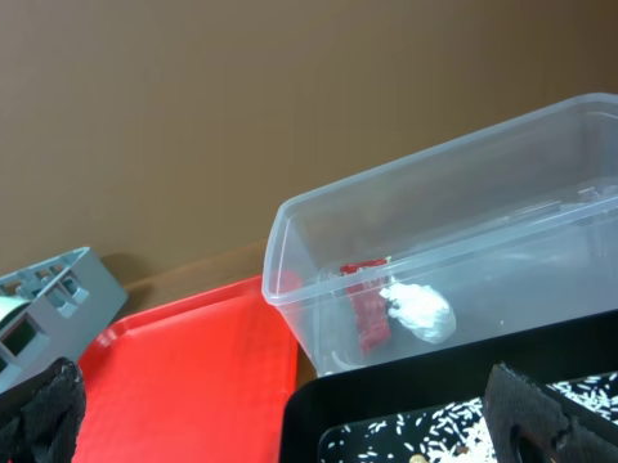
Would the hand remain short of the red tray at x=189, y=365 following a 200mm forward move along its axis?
yes
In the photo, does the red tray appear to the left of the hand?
yes
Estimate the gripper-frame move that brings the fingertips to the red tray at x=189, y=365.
100mm to the left, 239mm down and 264mm forward
